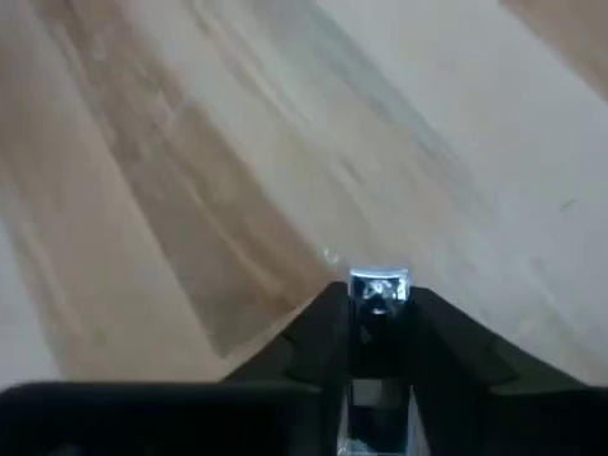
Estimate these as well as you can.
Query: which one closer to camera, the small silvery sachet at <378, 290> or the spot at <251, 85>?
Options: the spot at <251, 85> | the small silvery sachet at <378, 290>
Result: the small silvery sachet at <378, 290>
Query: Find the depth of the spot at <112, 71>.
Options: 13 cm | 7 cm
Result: 13 cm
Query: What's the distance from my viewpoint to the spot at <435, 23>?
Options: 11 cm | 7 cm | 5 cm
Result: 11 cm
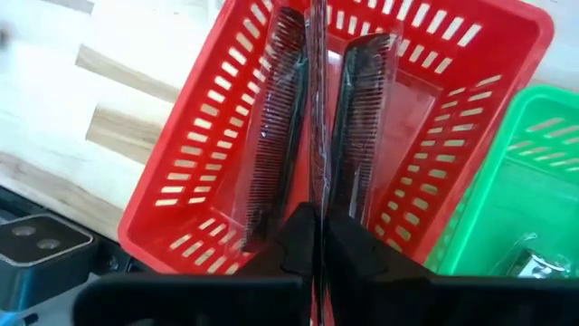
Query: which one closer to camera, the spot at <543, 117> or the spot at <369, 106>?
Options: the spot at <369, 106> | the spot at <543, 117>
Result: the spot at <543, 117>
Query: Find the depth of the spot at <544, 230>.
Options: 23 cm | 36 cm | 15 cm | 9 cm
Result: 15 cm
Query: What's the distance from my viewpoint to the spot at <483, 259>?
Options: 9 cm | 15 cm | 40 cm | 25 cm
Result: 15 cm
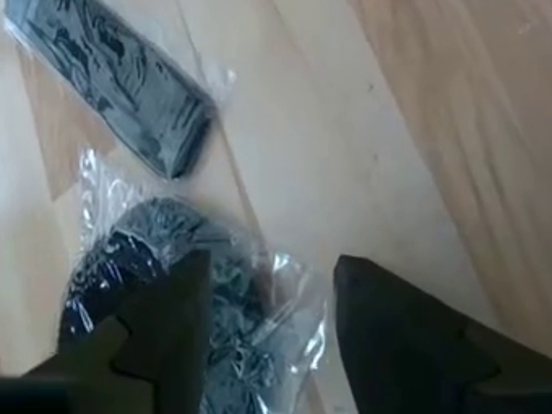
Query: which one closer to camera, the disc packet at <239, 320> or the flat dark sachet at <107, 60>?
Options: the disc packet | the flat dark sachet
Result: the disc packet
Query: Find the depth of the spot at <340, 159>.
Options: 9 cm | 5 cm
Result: 9 cm
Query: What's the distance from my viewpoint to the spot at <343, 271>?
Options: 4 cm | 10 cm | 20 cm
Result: 10 cm
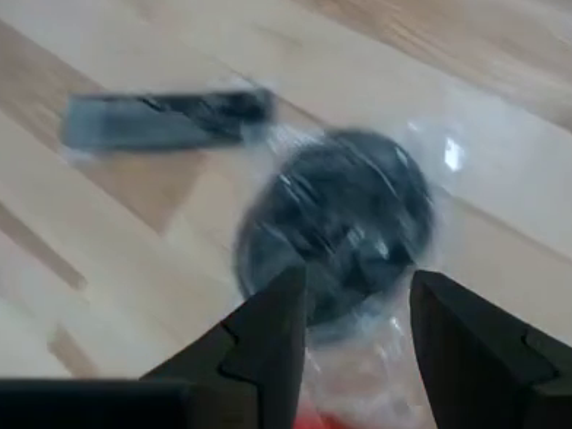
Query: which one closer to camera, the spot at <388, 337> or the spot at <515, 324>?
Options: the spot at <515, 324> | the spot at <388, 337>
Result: the spot at <515, 324>
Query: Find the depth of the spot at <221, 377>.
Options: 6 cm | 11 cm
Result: 6 cm
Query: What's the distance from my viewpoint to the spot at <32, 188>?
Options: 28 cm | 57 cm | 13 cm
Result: 28 cm
